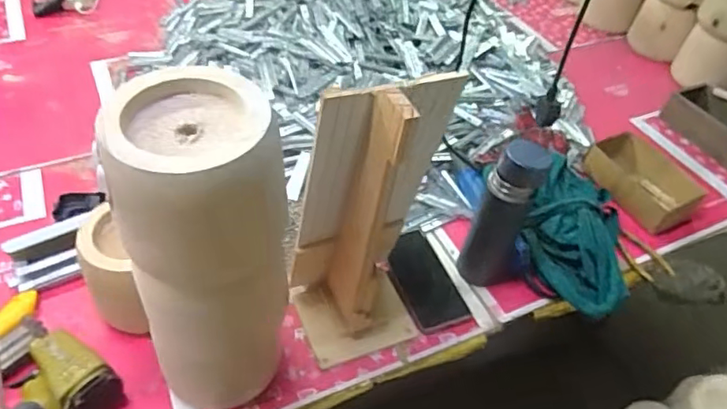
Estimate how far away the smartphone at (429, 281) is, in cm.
78.5
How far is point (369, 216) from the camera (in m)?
0.561
